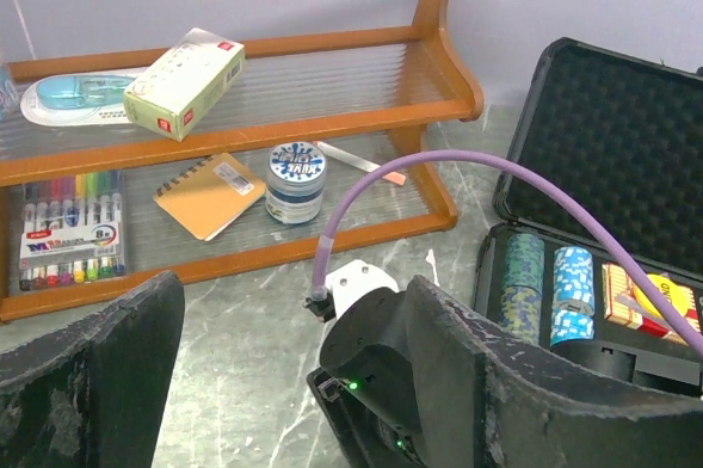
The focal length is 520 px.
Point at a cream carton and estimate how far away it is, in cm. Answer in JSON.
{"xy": [173, 92], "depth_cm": 42.7}
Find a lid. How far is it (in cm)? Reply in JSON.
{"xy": [683, 154], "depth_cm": 55.9}
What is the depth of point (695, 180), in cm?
55.9
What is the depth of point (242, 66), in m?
0.49
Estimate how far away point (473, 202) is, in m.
0.65
